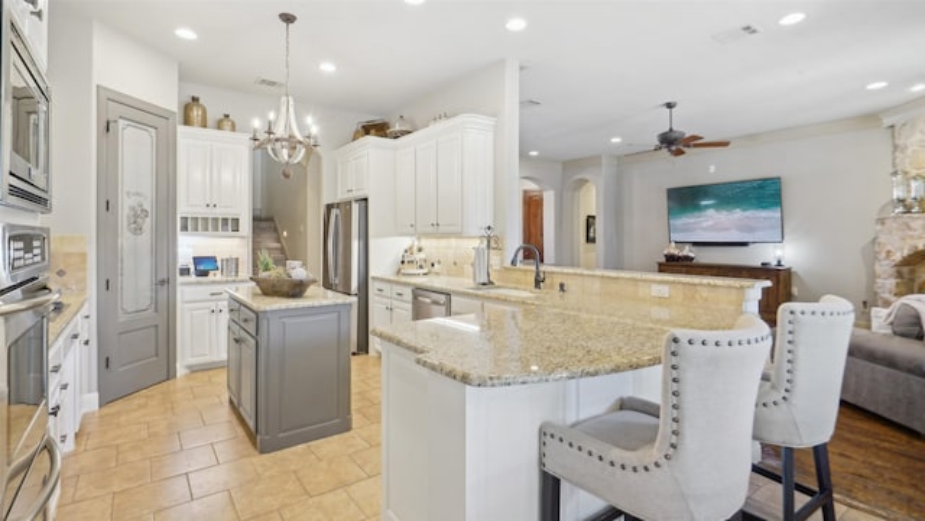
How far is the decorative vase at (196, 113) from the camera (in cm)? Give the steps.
Endpoints: (195, 95), (195, 127)
True size: about 33.2 cm
Size in pixels = 127 - 95 = 32 px
Focal length: about 470 px
Depth = focal length * true size / size in pixels = 470 * 33.2 / 32 = 487.6 cm
